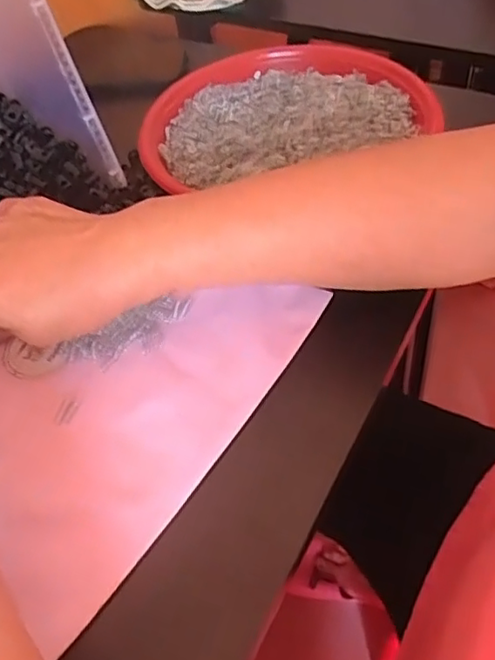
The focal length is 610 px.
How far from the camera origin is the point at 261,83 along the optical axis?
1.783ft

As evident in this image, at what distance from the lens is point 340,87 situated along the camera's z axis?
51.2 cm

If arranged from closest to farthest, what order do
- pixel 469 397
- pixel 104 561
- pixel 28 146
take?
pixel 104 561 → pixel 28 146 → pixel 469 397

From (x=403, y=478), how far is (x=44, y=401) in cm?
34.4

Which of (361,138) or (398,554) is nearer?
(361,138)

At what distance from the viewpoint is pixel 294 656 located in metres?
0.91

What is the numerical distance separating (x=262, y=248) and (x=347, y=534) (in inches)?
13.29

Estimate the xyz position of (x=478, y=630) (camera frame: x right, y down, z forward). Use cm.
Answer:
(11.2, 14.5, 29.8)

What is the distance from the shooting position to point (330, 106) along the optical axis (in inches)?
19.26

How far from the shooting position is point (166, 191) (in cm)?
44.8

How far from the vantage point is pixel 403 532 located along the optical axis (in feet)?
1.81

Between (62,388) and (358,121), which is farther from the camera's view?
(358,121)

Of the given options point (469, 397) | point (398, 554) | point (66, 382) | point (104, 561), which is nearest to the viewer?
point (104, 561)

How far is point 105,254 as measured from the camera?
32.2cm

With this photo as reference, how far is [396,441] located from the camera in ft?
1.87

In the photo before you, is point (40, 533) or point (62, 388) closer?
point (40, 533)

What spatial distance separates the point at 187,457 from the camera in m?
0.33

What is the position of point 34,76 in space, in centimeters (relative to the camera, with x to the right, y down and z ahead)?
(-17.6, -21.0, 49.9)

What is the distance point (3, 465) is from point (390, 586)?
0.36m

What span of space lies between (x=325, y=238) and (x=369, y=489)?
0.32 metres

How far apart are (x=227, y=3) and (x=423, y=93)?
0.28m

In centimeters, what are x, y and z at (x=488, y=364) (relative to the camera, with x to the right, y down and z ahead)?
(47.6, 6.6, 118.1)

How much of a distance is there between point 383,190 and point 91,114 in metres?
0.23
